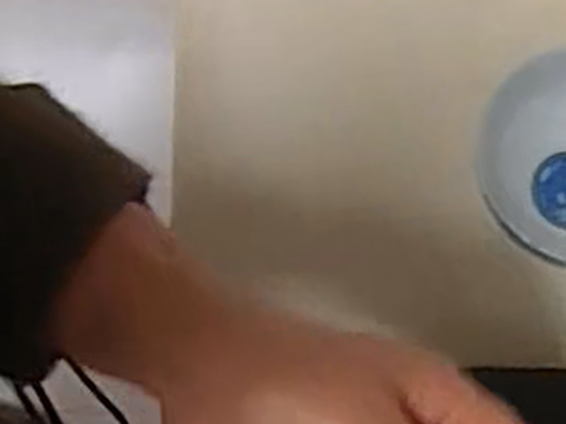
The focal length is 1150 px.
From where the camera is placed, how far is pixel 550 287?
24.87 inches

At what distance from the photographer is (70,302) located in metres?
0.375

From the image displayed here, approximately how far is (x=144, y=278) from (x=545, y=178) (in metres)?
0.326

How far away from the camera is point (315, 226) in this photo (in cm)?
65.5

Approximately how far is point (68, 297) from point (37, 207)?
0.034 m

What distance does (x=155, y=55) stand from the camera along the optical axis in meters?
1.444

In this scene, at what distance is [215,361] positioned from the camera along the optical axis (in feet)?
1.194

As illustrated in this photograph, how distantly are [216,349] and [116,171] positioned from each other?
0.079 m

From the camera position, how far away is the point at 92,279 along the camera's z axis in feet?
1.225

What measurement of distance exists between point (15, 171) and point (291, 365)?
114 millimetres

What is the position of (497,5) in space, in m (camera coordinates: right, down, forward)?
(0.129, -0.124, 0.688)

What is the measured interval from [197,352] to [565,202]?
328mm

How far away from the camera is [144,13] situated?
1.440 metres

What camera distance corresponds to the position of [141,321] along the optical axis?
373 mm

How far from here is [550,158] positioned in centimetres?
63.1

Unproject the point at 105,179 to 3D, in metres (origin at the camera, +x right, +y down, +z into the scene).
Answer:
(-0.061, -0.011, 0.402)

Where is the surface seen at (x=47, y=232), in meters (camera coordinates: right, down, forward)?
(-0.078, 0.007, 0.387)
